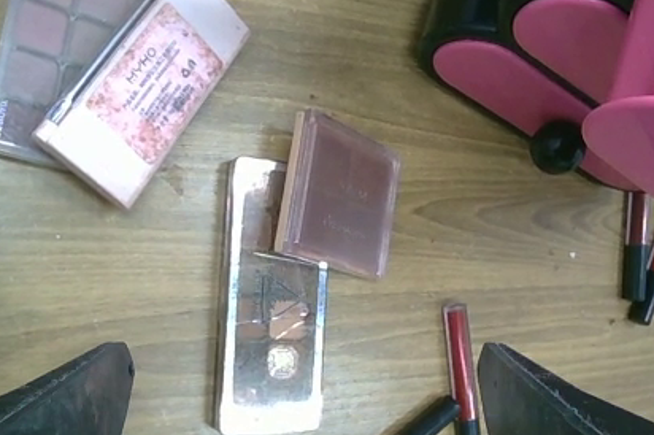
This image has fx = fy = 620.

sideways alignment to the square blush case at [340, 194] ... 1 cm to the right
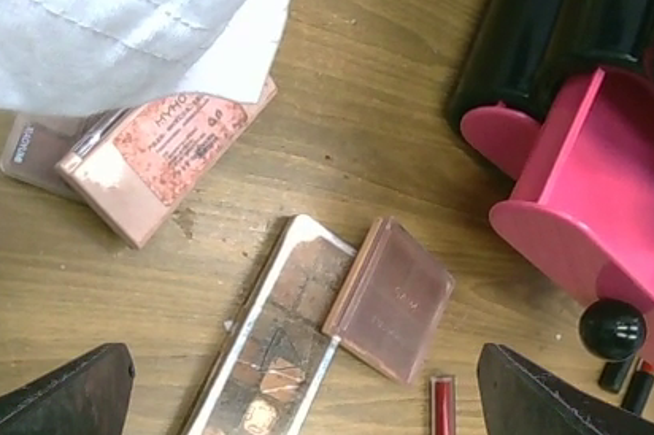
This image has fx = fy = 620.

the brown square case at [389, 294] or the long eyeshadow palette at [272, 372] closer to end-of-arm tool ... The long eyeshadow palette
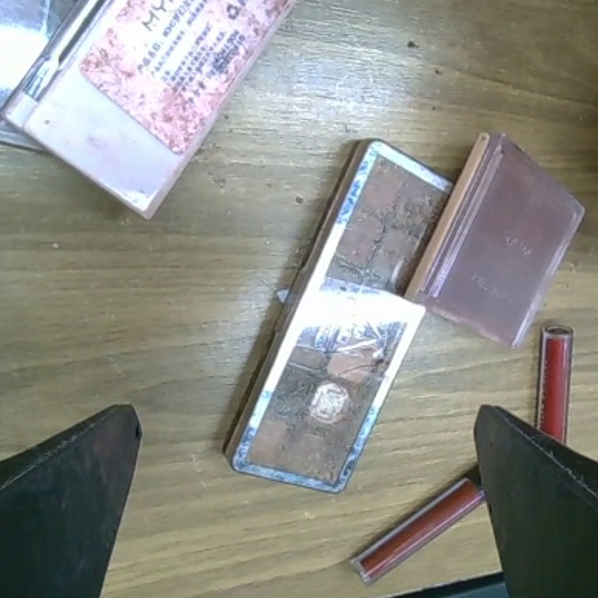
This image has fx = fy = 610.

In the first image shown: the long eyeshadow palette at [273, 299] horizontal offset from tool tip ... 2 cm to the left
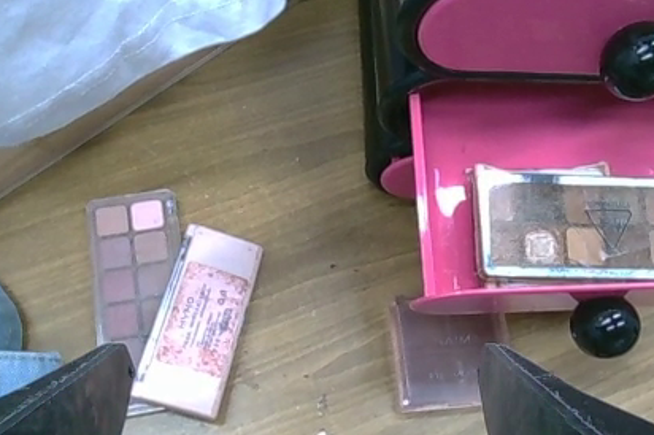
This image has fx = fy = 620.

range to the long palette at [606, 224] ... 30 cm
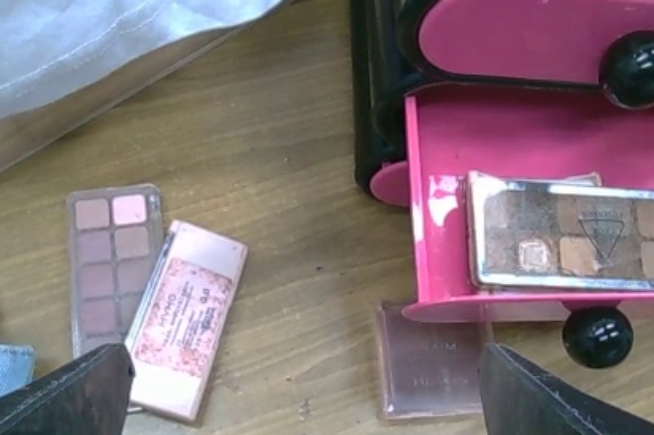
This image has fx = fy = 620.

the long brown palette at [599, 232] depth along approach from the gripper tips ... 13 cm
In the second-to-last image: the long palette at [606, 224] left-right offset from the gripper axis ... 14 cm to the right
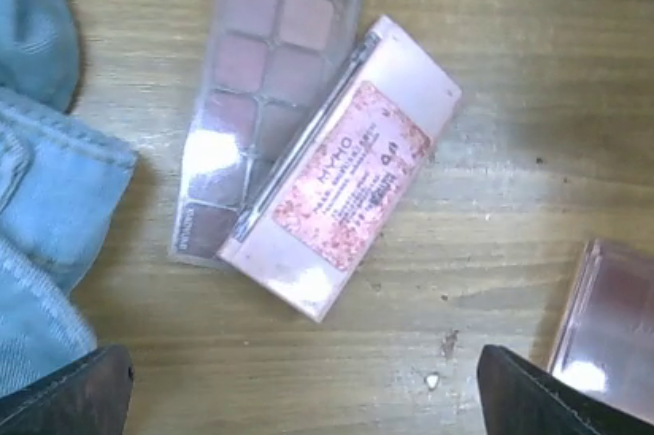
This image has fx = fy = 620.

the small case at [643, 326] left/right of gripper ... Right
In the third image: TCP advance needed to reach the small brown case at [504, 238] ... 10 cm
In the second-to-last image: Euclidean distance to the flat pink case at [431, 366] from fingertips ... 21 cm
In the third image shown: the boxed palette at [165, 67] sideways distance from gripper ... 4 cm to the left
